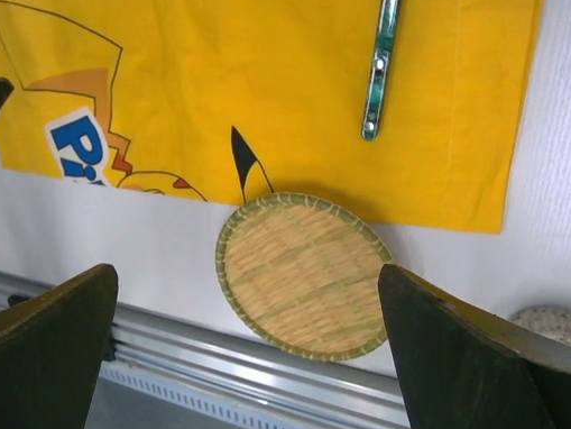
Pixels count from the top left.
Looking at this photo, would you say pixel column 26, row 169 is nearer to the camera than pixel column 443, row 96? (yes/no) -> No.
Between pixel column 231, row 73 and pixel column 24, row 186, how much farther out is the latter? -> 170 mm.
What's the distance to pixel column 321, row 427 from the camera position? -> 511 mm.
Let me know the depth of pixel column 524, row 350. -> 81 mm.
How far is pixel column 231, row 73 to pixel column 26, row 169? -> 314 mm.
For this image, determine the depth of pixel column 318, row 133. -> 355 mm.
